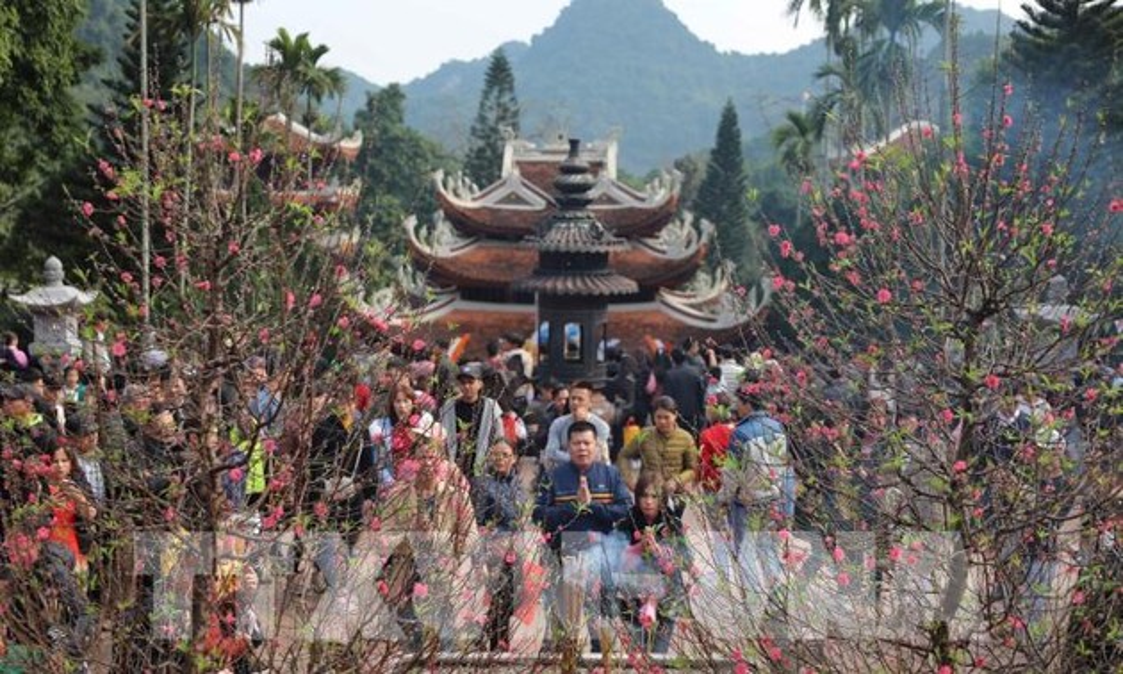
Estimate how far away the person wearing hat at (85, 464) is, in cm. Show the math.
Edge pixels: (78, 411), (96, 504)
Real size ≈ 33.6 cm
Apparent size = √((96 - 78)² + (504 - 411)²) = 95 px
Focal length ≈ 1450 px
Depth = focal length × real size / apparent size = 1450 × 33.6 / 95 = 512.8 cm
